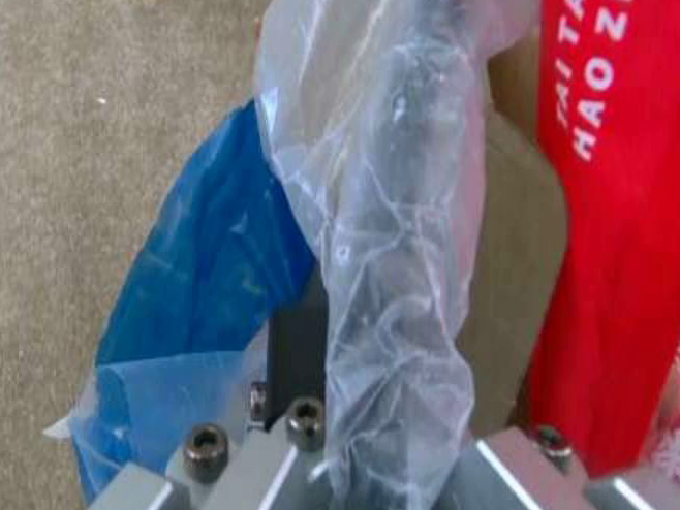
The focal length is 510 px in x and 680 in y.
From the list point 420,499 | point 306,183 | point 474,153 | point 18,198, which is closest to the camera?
point 420,499

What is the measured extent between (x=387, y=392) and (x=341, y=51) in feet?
0.228

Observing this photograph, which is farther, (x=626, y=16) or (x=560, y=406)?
(x=560, y=406)

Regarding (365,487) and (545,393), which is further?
(545,393)

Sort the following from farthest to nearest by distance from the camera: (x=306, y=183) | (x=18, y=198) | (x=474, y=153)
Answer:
(x=18, y=198)
(x=306, y=183)
(x=474, y=153)

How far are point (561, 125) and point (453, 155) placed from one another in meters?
0.020

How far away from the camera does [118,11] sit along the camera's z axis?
0.506 m

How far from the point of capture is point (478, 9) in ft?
0.355

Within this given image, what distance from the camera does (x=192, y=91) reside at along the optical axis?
19.50 inches

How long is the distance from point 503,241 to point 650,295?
0.095ft

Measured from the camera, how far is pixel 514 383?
12.9cm

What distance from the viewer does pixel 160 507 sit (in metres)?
0.074

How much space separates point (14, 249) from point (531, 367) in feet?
1.371

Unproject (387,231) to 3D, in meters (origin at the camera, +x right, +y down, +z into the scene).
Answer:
(0.009, -0.003, 0.098)

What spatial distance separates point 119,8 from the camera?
0.508 m

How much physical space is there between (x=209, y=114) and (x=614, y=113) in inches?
17.51

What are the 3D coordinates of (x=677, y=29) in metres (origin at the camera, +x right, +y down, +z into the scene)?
(0.049, -0.025, 0.080)

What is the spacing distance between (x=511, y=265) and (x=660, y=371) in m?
0.033

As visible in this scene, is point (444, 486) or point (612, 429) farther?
point (612, 429)

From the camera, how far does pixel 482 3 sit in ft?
0.356

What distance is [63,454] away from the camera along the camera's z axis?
353 millimetres

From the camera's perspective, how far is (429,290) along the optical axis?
0.096 metres

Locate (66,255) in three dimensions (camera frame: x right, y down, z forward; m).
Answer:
(-0.231, 0.000, 0.406)
